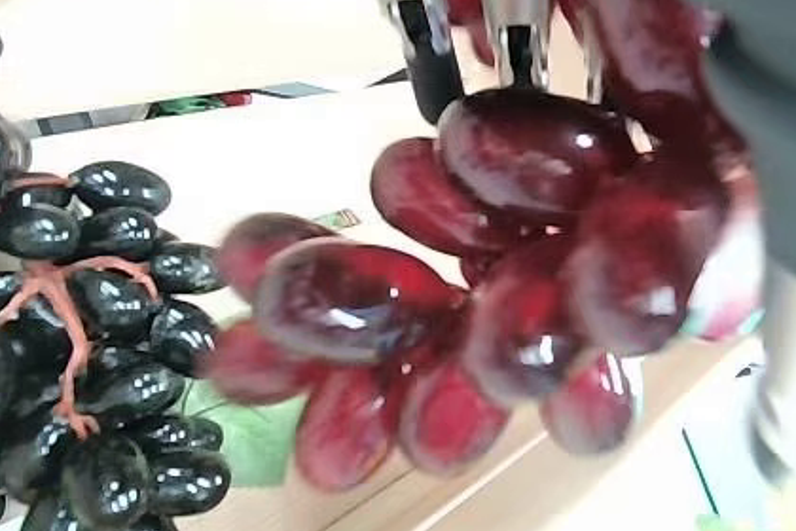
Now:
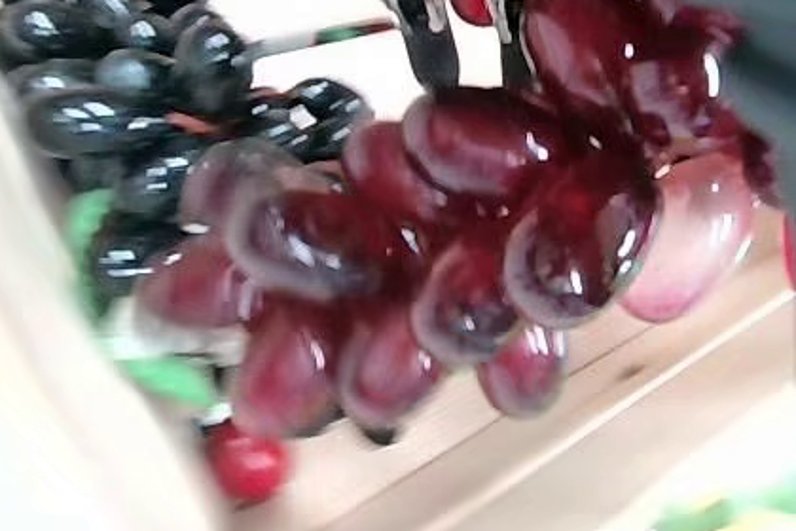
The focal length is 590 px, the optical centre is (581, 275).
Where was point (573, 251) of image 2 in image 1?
moved
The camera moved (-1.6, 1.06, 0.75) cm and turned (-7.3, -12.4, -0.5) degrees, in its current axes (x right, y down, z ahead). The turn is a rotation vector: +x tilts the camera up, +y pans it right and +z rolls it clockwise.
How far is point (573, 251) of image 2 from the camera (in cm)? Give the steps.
Same point in image 1: it moved, so can't triangulate
Depth ≈ 7.8 cm
